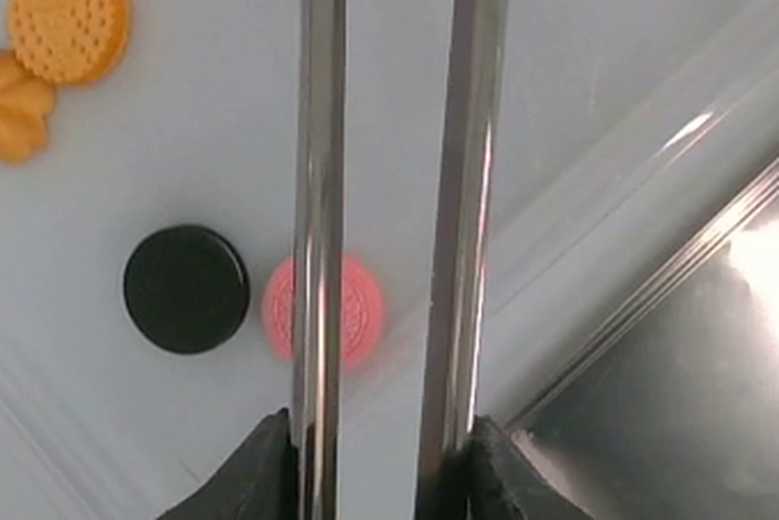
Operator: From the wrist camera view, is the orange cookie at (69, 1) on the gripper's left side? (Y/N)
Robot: Y.
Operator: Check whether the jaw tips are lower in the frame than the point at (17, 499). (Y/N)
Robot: N.
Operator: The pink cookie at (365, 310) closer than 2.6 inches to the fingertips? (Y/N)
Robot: N.
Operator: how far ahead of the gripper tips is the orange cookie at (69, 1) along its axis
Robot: ~8.2 inches.
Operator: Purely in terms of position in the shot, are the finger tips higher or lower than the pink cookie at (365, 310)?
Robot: Lower.
